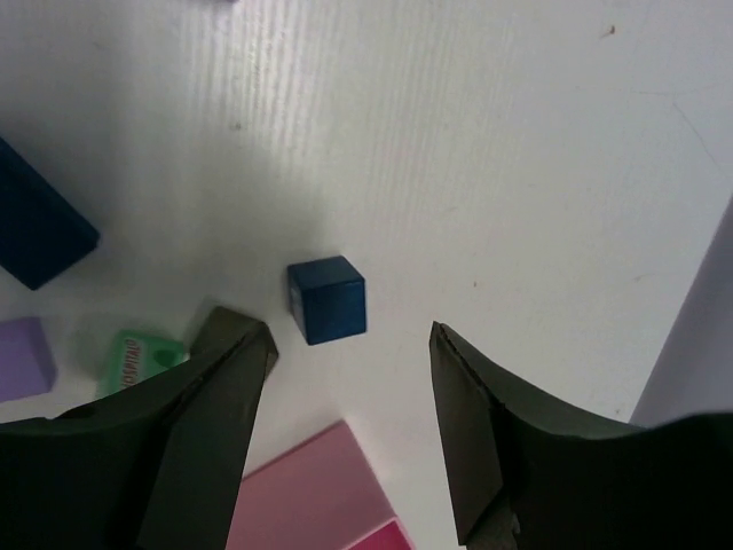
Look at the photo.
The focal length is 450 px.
**Question:** Placing cropped thumbnails of the green block at (141, 355) and the blue brick at (326, 289) side by side in their original left-to-right order, which would be at the right end, the green block at (141, 355) or the blue brick at (326, 289)?
[A] the blue brick [B] the green block
**Answer:** A

**Question:** If someone who confuses left with right were asked to point at the object on the right here, which would they point at, the lilac block at (26, 360) or the blue brick at (326, 289)?
[A] the lilac block [B] the blue brick
**Answer:** A

**Question:** If the gripper pulled the green block at (141, 355) sideways toward itself, which way would the green block at (141, 355) slide, right or left, from the camera's view?
[A] left [B] right
**Answer:** B

